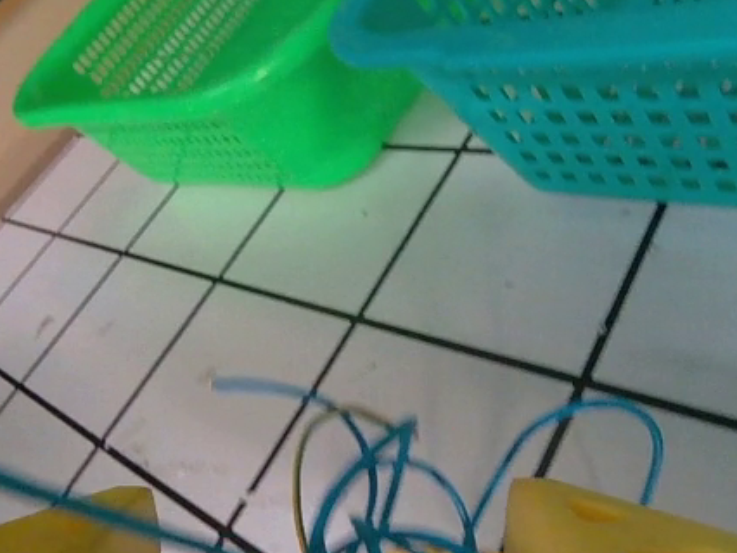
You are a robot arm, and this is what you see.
Looking at this photo, what's the depth of point (146, 273), in centimeters? Reply in plain English. Answer: Point (146, 273) appears at a camera distance of 39.5 cm.
How far does point (334, 448) sit from point (698, 296), in centimeters? Reply in plain English. Answer: Measured in 3D, the distance from point (698, 296) to point (334, 448) is 13.6 cm.
What distance is point (345, 318) from the camera at, in centimeters? Reply in plain English. Answer: In this image, the depth of point (345, 318) is roughly 29.7 cm.
